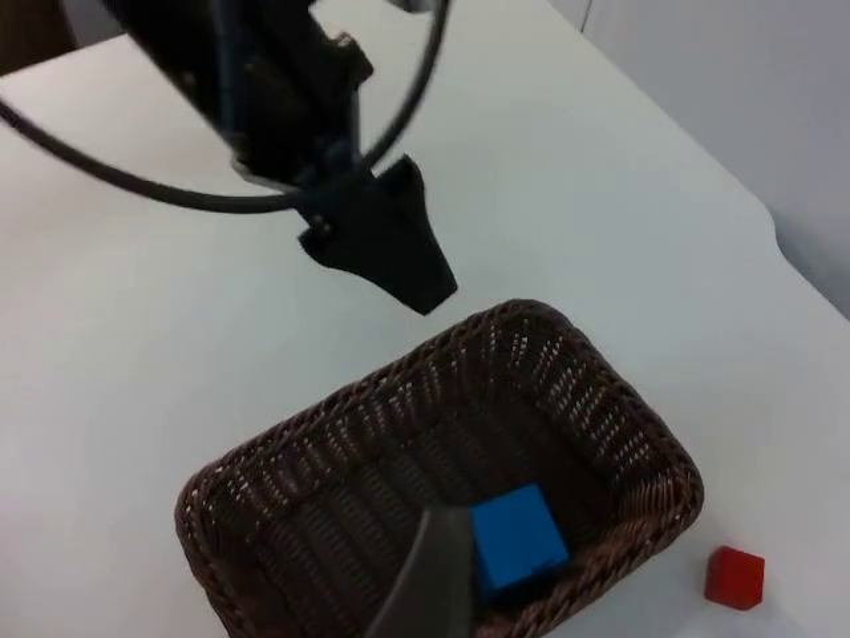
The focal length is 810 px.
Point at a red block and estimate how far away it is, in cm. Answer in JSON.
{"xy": [736, 572], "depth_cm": 53.0}
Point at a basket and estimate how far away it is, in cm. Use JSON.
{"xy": [296, 525], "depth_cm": 54.0}
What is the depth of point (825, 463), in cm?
60.8
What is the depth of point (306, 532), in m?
0.538
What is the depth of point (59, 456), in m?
0.558
